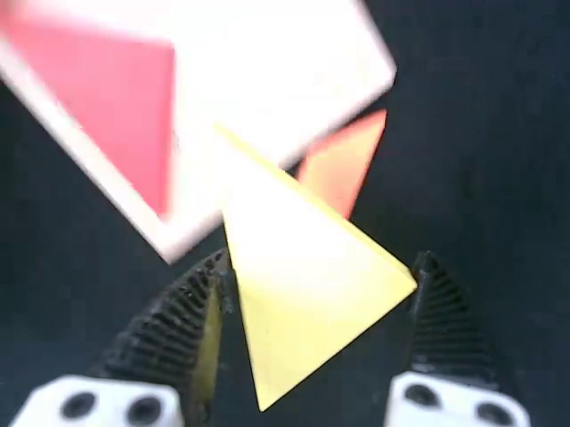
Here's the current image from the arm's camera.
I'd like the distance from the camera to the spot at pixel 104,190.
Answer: Looks like 0.172 metres.
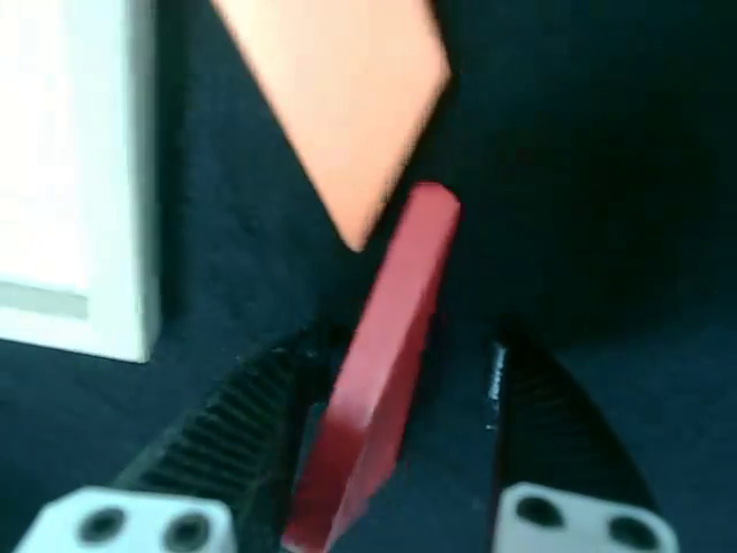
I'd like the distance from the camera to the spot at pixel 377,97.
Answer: Looks like 0.080 metres.
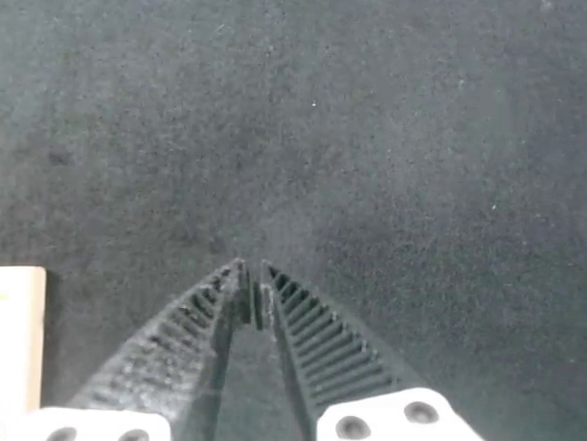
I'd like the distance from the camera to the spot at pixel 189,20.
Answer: Looks like 0.178 metres.
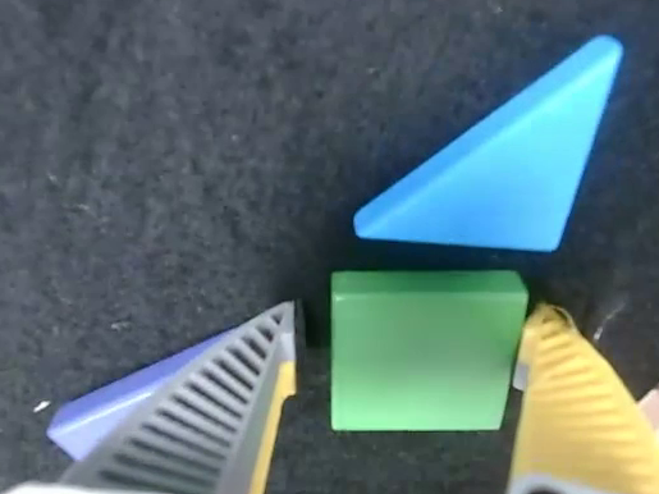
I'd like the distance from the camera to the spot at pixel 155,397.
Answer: Looks like 0.094 metres.
